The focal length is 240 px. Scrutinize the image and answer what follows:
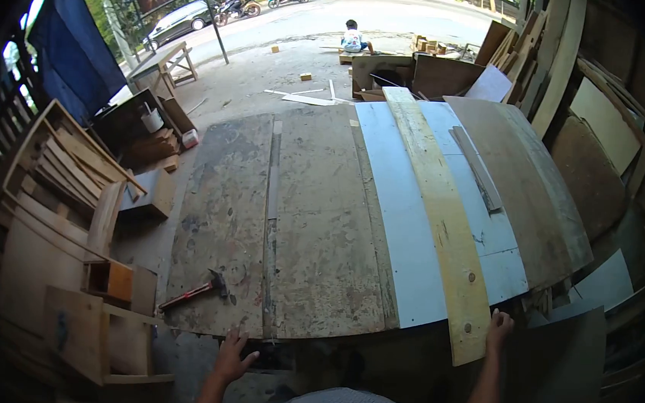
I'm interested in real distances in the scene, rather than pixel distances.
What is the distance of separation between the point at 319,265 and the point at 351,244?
110 mm

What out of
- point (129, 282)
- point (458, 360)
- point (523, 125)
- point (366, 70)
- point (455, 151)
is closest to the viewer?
point (458, 360)

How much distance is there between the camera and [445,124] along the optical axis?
36.31 inches

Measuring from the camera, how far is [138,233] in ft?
5.591

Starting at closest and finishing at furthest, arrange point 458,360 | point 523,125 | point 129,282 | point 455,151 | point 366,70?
point 458,360
point 455,151
point 523,125
point 129,282
point 366,70

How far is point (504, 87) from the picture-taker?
54.11 inches

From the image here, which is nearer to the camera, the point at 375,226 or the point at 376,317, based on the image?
the point at 376,317

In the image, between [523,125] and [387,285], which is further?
[523,125]

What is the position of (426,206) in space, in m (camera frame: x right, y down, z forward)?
(0.334, 0.012, 0.715)

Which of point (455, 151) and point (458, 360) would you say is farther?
point (455, 151)

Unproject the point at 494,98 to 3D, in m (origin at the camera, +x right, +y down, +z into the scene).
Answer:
(1.441, -0.892, 1.478)

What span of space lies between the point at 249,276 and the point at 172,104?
6.869ft

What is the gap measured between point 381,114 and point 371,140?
0.182 m

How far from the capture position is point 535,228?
65.7 centimetres

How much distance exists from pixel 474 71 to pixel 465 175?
1839 mm

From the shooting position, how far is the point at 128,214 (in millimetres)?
1649

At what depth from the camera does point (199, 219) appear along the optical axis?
758 mm

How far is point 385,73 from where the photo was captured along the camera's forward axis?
189.6cm

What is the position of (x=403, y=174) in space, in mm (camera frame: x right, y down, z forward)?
(286, -98, 802)

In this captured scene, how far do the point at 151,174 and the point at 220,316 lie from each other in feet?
5.864

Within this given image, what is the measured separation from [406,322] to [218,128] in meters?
1.098

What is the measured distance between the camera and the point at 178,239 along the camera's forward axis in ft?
2.365

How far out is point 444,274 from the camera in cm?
58.9
